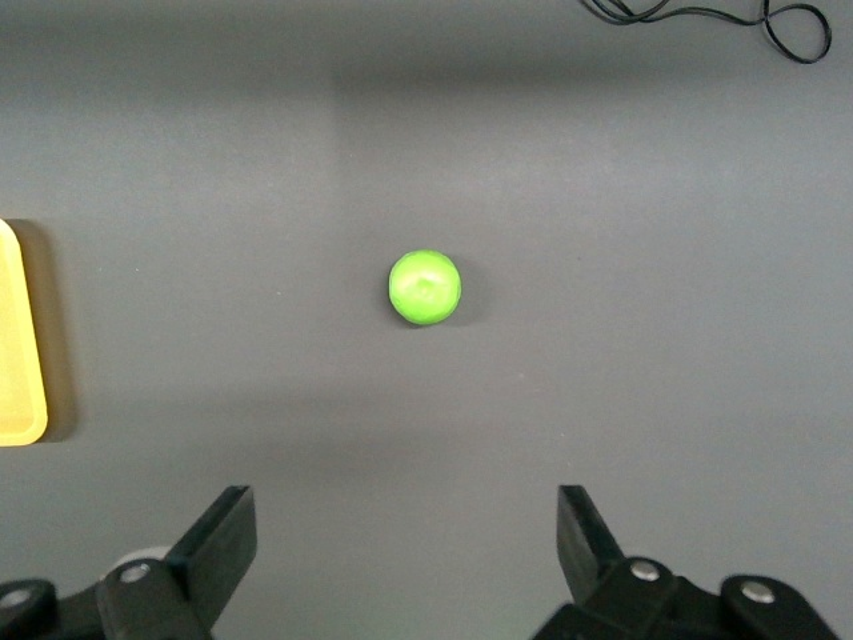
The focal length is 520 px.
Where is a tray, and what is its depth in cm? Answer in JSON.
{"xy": [16, 375], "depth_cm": 60.6}
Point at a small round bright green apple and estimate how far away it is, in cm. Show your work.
Location: (427, 287)
Opposite edges: (425, 250), (425, 326)
Size in the image = 326 - 250 = 76 px
Actual size: about 7.8 cm
Distance from the camera = focal length * actual size / size in the image = 520 * 7.8 / 76 = 53.4 cm
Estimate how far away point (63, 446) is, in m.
0.62
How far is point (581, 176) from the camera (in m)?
0.57
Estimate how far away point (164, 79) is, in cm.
55.9
